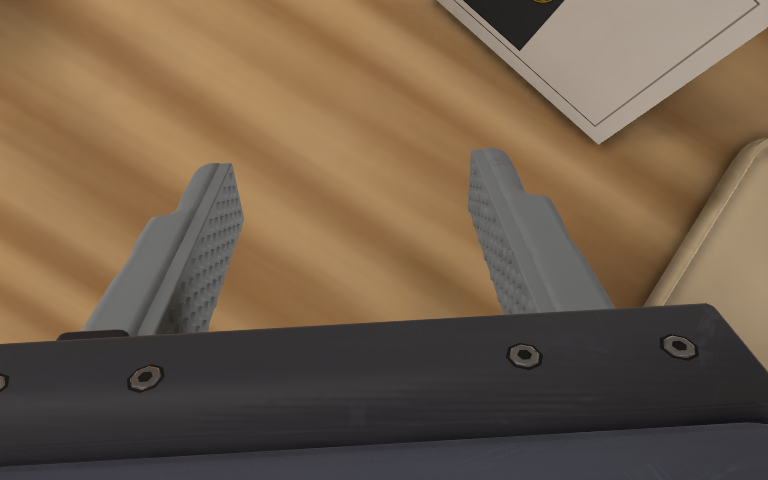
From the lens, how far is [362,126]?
280mm

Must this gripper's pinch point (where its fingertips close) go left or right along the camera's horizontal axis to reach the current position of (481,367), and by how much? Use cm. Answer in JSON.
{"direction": "right", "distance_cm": 2.2}

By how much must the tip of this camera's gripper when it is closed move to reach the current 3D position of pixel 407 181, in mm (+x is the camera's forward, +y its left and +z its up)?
(120, -21, 14)

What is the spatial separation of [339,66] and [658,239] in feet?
0.628

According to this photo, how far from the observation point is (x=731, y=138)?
28.3 cm

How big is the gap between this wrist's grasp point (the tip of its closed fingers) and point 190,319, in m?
0.066

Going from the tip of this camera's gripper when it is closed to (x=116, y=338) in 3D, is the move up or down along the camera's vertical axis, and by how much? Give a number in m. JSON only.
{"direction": "down", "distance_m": 0.031}

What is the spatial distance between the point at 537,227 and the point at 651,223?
19.7cm

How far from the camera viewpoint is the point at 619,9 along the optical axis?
8.77 inches

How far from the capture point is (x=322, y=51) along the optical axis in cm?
27.8

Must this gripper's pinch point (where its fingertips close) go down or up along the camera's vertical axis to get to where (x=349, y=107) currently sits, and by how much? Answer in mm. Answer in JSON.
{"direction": "up", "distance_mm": 52}

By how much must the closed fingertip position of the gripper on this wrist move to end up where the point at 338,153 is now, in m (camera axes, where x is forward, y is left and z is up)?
(0.118, 0.015, 0.029)

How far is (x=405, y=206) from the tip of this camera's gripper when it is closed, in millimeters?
122

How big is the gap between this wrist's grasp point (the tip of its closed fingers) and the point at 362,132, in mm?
124

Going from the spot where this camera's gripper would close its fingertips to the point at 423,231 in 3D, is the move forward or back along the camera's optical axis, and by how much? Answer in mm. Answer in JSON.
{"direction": "forward", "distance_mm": 122}

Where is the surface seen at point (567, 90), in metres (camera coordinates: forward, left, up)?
(0.264, -0.090, 0.074)

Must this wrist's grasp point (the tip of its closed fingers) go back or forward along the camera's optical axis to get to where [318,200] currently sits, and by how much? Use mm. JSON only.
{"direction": "forward", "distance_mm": 120}

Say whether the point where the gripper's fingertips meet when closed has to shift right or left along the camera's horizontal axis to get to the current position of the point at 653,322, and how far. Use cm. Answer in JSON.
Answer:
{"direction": "right", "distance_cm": 4.7}

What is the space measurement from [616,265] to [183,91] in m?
0.245

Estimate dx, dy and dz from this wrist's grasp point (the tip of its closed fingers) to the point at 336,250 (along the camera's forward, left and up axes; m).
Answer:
(0.122, 0.016, -0.022)
